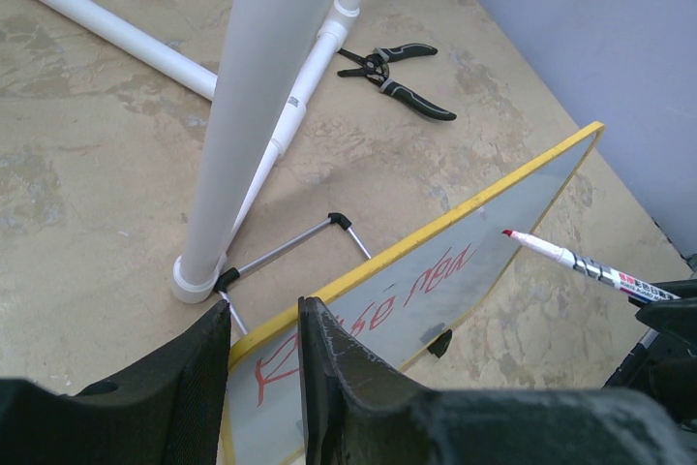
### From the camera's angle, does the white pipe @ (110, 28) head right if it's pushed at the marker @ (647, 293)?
Yes.

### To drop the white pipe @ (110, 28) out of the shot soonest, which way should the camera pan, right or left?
Right.

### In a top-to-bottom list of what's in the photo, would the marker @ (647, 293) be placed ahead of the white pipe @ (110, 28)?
No.

